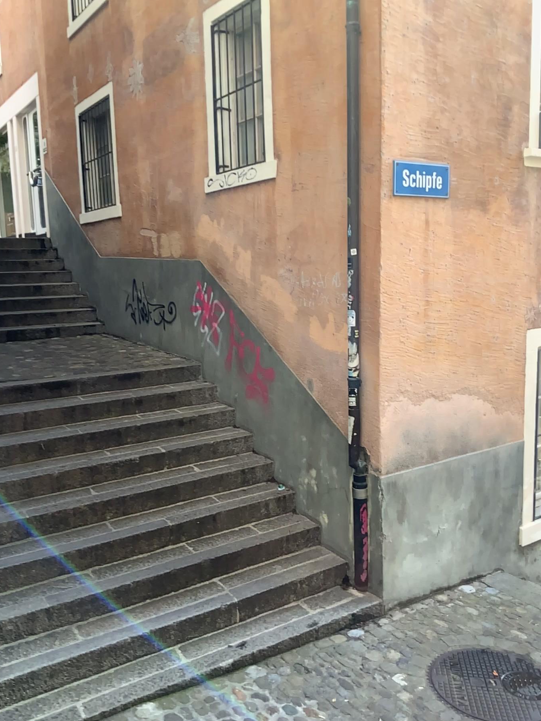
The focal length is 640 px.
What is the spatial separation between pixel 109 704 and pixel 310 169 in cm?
353

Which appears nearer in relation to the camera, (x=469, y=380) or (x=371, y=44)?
(x=371, y=44)

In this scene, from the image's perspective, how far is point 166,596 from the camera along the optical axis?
4024 mm

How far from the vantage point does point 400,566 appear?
4.45 m

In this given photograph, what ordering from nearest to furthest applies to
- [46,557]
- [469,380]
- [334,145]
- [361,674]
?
[361,674], [46,557], [334,145], [469,380]

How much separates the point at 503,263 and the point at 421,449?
1532 mm

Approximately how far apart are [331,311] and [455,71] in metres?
1.78

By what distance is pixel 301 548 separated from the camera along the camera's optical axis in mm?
4619

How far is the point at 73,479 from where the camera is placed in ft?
15.1

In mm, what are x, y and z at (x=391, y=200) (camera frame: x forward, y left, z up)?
(4067, -773, 1021)

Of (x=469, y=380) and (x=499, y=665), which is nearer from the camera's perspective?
(x=499, y=665)

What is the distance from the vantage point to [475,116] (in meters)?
4.39

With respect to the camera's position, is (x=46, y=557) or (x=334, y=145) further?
(x=334, y=145)

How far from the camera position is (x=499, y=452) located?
4.94 m

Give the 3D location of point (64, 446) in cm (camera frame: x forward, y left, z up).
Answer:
(486, 157, -65)

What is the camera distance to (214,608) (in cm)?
398

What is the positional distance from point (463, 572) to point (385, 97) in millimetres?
3431

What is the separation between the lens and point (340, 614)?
4164mm

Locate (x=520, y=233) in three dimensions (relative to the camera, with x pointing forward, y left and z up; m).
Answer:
(4.85, -1.91, 0.97)

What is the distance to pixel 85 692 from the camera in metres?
3.37

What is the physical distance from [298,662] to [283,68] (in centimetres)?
401

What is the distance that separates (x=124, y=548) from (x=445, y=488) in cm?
229

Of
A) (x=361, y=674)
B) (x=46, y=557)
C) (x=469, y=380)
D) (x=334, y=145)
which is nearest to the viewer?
(x=361, y=674)
